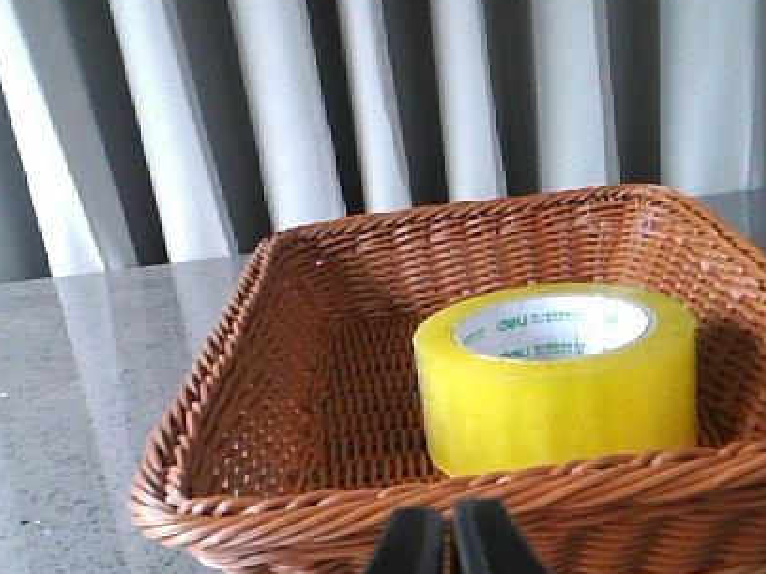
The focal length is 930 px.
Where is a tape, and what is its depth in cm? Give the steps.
Position in the image: (552, 373)
Endpoints: (421, 391), (694, 355)
Apparent span = sqrt((694 - 421)^2 + (391 - 355)^2) = 275 px
Physical span ≈ 10.4 cm
Depth = focal length * physical span / apparent span = 930 * 10.4 / 275 = 35.2 cm
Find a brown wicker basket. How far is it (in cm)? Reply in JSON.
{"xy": [278, 464], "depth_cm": 35.7}
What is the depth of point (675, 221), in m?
0.511
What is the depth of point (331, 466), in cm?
38.9
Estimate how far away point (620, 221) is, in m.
0.553
